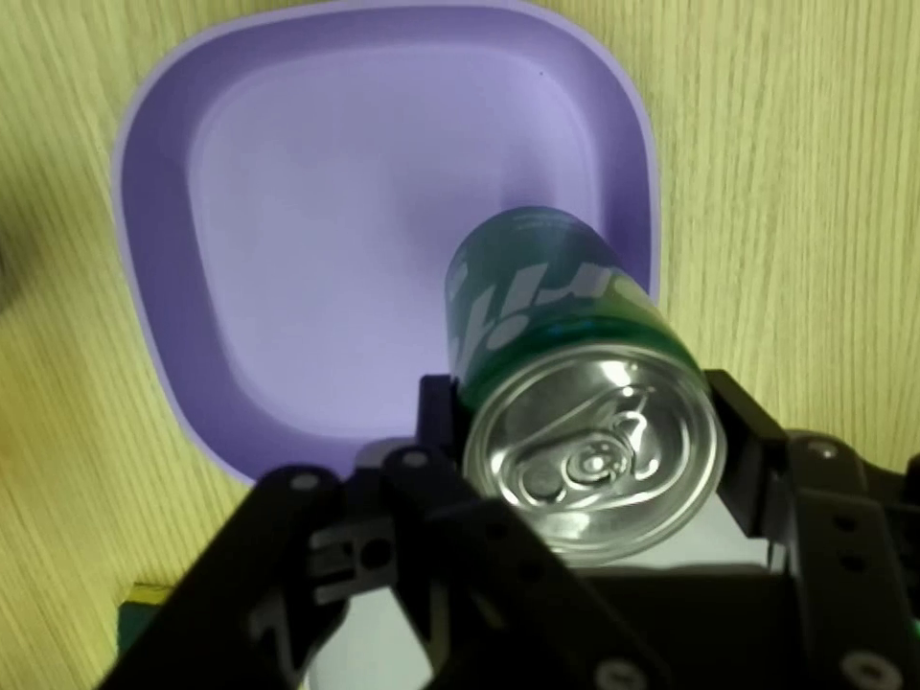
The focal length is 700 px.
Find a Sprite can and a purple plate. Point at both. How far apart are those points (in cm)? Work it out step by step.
Sprite can: at (595, 444), depth ≈ 14.0 cm
Purple plate: at (344, 126), depth ≈ 25.2 cm
Difference across the image ≈ 11.8 cm
Depth difference = 25.2 - 14.0 = 11.2 cm
Distance = √(difference across the image² + depth difference²) = √(11.8² + 11.2²) = 16.3 cm
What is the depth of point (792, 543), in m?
0.10
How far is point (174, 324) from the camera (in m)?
0.26
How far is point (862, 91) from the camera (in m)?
0.25
